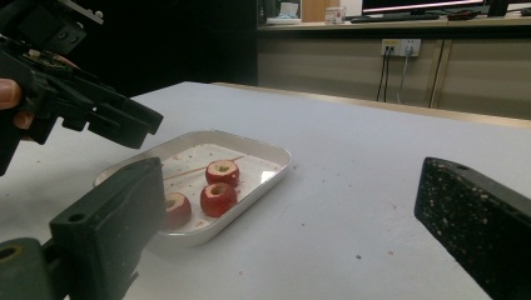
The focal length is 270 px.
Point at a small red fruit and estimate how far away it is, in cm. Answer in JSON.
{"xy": [218, 194], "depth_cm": 21.9}
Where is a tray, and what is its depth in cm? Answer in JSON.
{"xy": [199, 146], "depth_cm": 33.7}
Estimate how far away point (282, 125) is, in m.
0.391
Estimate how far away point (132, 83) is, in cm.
110.6
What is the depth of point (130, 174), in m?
0.076
